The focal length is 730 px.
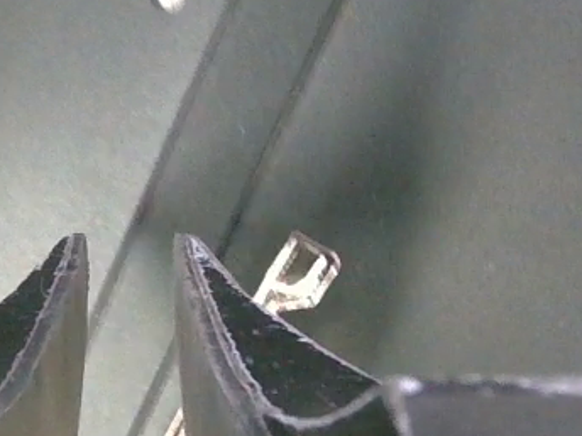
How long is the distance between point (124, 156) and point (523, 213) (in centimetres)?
8.7

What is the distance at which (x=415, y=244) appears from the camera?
0.166 metres

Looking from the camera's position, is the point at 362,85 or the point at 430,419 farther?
the point at 362,85

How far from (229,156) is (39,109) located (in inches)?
1.87

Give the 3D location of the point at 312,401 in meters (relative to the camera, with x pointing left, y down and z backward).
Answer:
(-0.002, 0.017, -0.073)

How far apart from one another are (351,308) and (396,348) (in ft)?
0.043

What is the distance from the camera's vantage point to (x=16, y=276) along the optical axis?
177 millimetres

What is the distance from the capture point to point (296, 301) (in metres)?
0.171

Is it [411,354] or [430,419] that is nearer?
[430,419]

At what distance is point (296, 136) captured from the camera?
16.4 cm

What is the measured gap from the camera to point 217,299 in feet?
0.350

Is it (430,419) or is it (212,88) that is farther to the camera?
(212,88)

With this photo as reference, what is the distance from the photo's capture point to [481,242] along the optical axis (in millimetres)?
165

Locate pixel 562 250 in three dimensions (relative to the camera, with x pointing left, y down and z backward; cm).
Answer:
(-5.4, 0.6, -16.4)

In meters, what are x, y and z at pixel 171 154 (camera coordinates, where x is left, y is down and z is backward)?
(0.028, -0.015, -0.167)

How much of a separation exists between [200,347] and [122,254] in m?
0.078

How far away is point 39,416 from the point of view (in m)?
0.083

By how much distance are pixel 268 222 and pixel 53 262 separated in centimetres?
5.8

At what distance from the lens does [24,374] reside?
0.076m

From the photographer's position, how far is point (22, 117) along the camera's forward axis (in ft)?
0.552

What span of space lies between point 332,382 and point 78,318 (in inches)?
2.55
